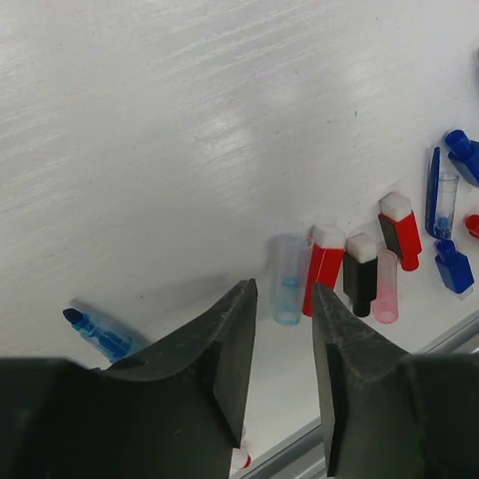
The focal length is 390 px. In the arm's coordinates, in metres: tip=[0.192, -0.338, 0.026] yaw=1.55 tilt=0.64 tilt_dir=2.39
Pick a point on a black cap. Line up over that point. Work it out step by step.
Black cap: pixel (72, 314)
Going straight down, the gripper lands at: (266, 268)
Error right in the image ~ -0.072 m
Error up in the image ~ 0.002 m
Image right, in the arm's axes = (cos(yaw), sin(yaw)) = (cos(1.55), sin(1.55)) = (0.021, 1.000)
Image up, in the arm's axes = (-sin(yaw), cos(yaw)) = (-1.000, 0.021)
Move = error right * image right + error up * image up = -0.072 * (0.021, 1.000) + 0.002 * (-1.000, 0.021) = (-0.004, -0.072) m
New position = tip + move = (0.192, -0.338) + (-0.004, -0.072) = (0.188, -0.410) m
Distance to move = sqrt((-0.004)**2 + (-0.072)**2) = 0.072 m
Lined up to begin with (within 0.02 m)? 0.072 >= 0.02, so no
